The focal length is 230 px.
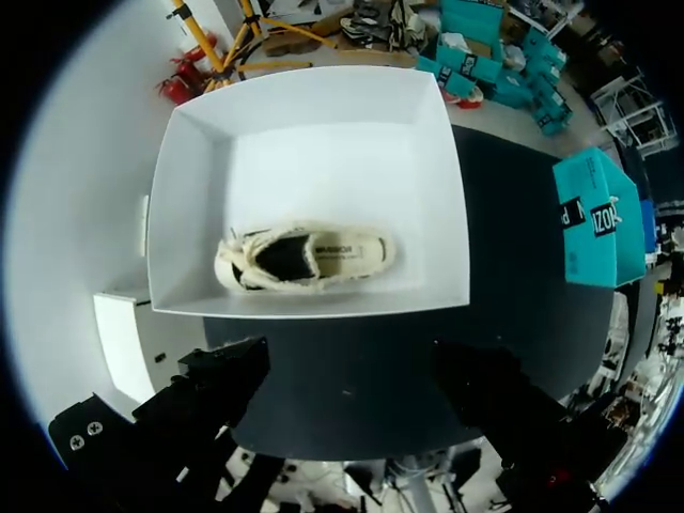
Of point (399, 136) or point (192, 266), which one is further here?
point (399, 136)

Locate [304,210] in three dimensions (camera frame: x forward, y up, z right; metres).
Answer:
(0.339, 0.081, -0.068)

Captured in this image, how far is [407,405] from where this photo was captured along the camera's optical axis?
1.136ft

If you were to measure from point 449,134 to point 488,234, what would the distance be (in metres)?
0.218

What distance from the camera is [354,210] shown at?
13.38 inches

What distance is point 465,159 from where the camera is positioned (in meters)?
0.343

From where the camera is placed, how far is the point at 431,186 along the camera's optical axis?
0.937 feet

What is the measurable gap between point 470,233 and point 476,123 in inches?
50.20

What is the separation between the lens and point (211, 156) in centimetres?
32.9

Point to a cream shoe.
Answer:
[304,257]

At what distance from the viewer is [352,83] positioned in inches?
9.38

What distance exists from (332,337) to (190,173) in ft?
1.163

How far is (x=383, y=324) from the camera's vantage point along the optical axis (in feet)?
1.129

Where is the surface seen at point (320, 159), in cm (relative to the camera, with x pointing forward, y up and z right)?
(33.8, 16.7, -4.6)

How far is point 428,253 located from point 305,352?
248 mm

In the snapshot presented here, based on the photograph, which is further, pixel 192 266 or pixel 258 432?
pixel 258 432

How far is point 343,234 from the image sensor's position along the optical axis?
0.999 ft

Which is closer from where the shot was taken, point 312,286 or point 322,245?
point 312,286
